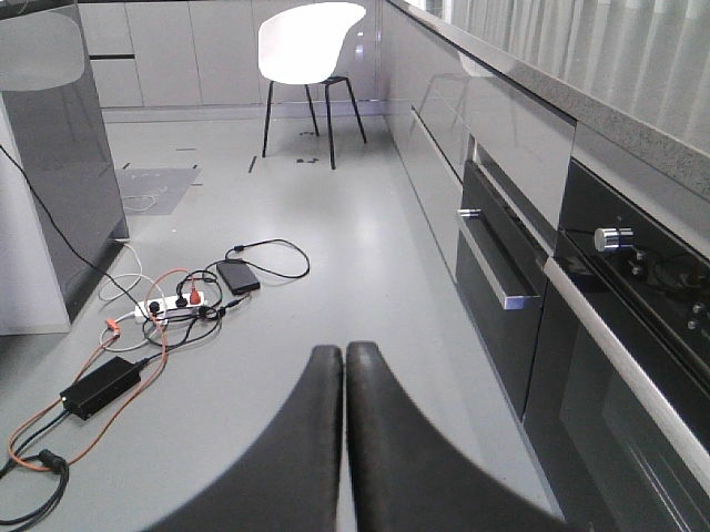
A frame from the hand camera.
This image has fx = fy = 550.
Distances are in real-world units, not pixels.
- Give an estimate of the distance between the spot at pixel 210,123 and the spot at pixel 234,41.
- 558 mm
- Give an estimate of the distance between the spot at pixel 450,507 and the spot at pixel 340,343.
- 1580 mm
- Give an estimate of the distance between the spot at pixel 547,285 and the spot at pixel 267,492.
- 986 mm
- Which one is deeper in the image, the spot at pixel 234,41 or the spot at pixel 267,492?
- The spot at pixel 234,41
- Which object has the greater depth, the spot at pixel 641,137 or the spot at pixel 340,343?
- The spot at pixel 340,343
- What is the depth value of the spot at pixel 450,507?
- 62 mm
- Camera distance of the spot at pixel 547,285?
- 976 mm
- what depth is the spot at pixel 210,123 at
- 3731 mm
